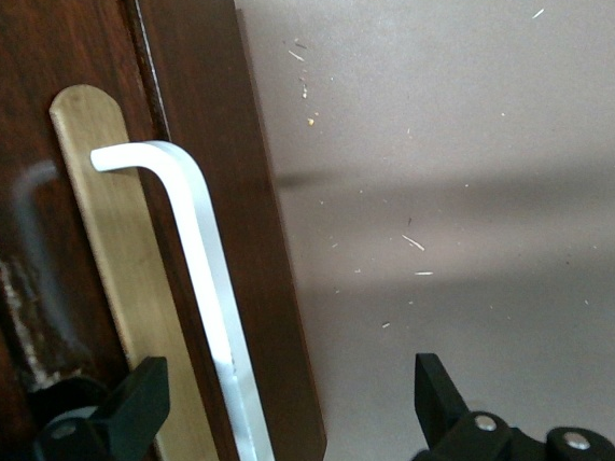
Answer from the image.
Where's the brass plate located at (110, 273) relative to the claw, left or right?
left
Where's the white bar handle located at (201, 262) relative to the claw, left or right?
left
